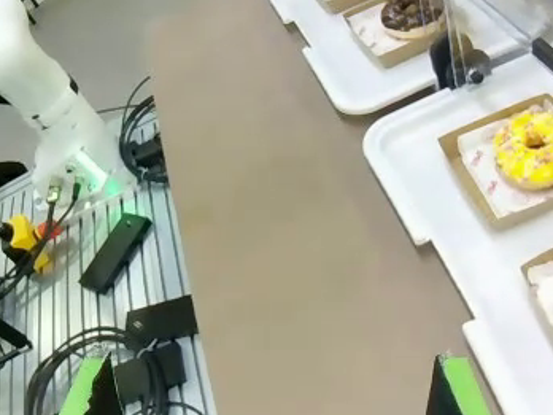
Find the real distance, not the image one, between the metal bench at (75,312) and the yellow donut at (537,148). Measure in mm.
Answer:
723 mm
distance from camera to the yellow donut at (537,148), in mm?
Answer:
555 mm
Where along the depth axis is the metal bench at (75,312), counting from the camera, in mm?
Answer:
890 mm
